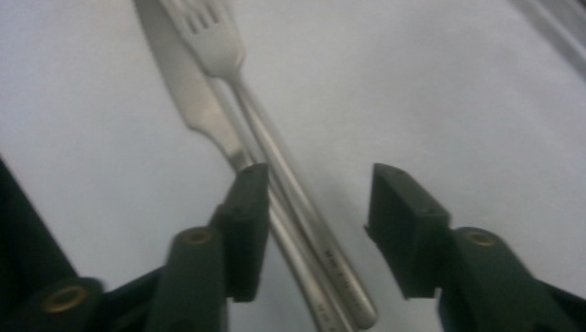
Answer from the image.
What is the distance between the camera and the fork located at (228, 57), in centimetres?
~14.9 cm
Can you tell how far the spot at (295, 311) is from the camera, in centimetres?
~13.6 cm
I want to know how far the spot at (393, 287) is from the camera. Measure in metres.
~0.134 m
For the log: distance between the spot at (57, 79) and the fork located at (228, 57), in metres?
~0.089 m
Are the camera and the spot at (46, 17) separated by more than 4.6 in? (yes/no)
yes
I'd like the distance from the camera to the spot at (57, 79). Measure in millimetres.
~152 mm
